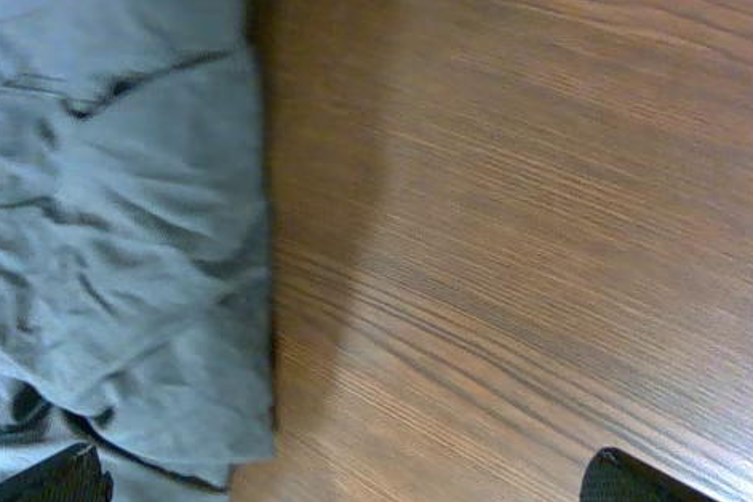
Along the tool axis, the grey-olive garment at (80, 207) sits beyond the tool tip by 6.5 in.
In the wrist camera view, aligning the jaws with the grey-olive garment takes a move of 5.0 in left and 0.1 in up.
